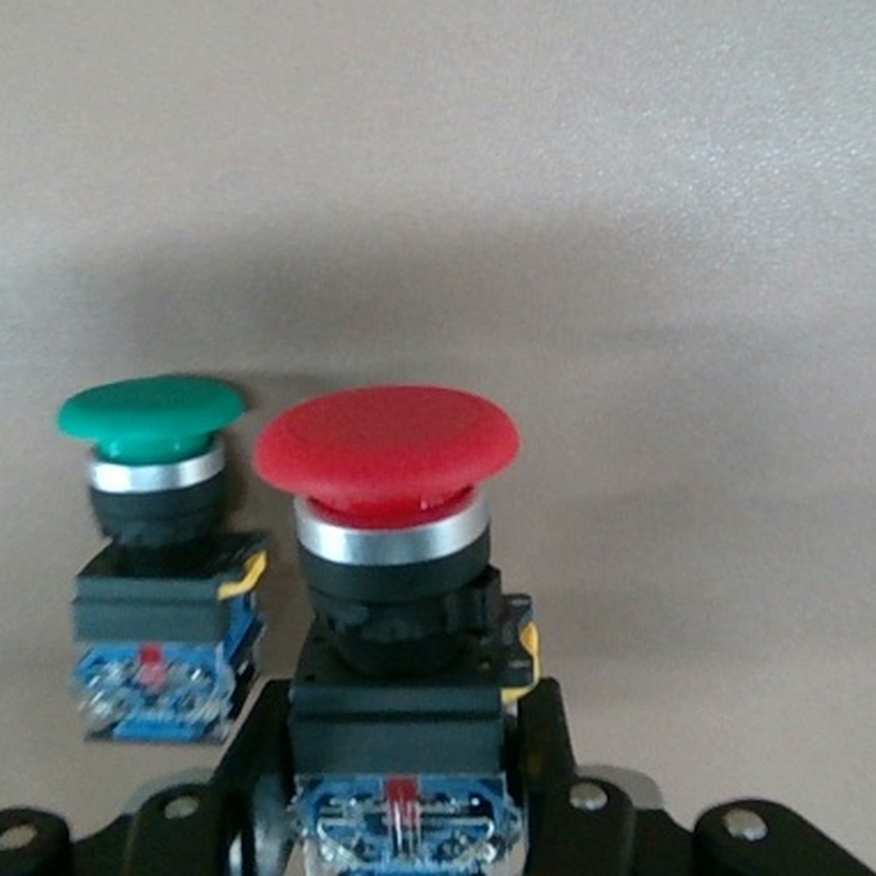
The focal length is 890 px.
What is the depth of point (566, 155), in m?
0.191
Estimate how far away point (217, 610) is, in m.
0.194
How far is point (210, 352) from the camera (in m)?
0.209
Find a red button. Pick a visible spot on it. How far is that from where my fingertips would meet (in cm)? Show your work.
Where the fingertips would meet: at (409, 725), depth ≈ 16.4 cm
Red button: at (387, 456), depth ≈ 12.8 cm
Ahead = object depth - fingertip depth = 12.8 - 16.4 = -3.6 cm
Right of the fingertips ≈ -0.1 cm
Down from the fingertips ≈ -5.2 cm
Total distance = sqrt(ahead^2 + right^2 + down^2) = sqrt((-3.6)^2 + (-0.1)^2 + (-5.2)^2) = 6.3 cm
